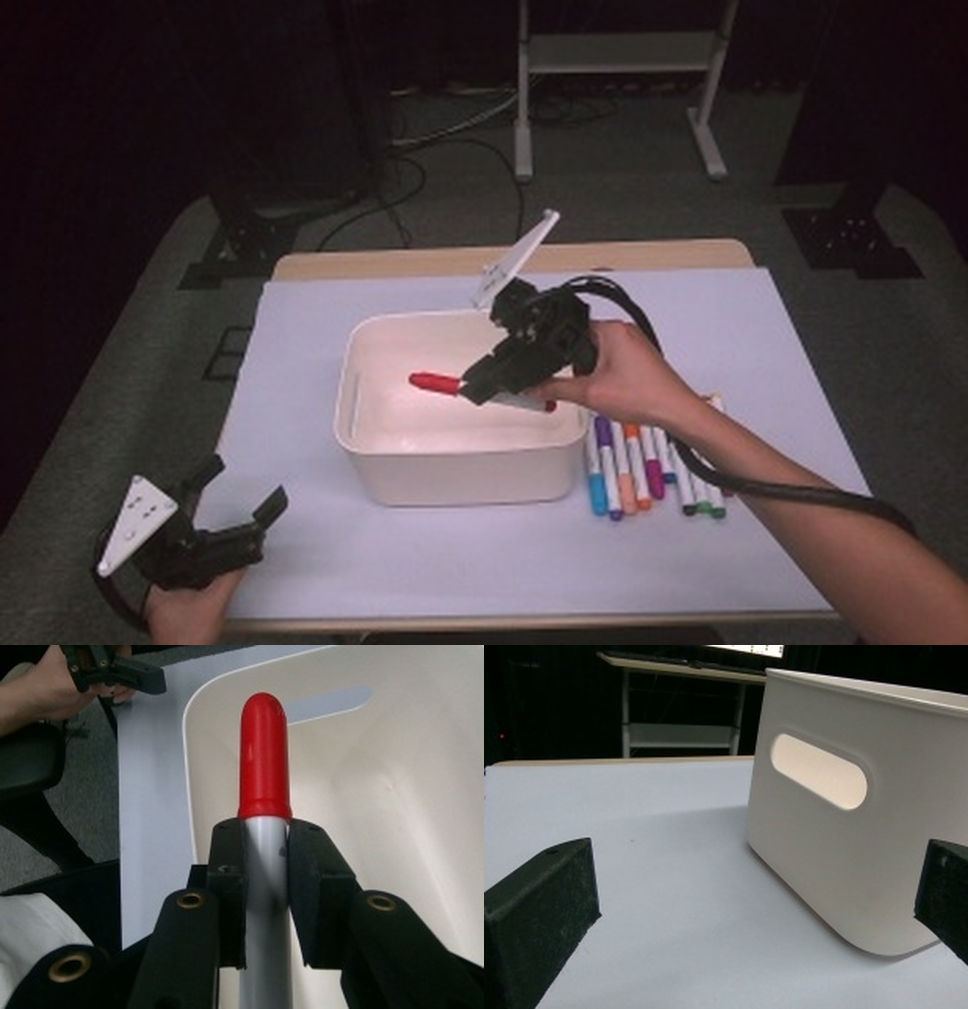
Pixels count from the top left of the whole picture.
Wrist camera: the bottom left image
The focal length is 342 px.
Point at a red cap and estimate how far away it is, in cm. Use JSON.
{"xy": [264, 760], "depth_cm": 12.0}
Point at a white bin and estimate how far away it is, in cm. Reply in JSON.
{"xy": [434, 821], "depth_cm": 28.0}
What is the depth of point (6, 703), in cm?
34.6
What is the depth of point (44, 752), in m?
0.373
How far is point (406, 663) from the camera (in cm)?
22.0
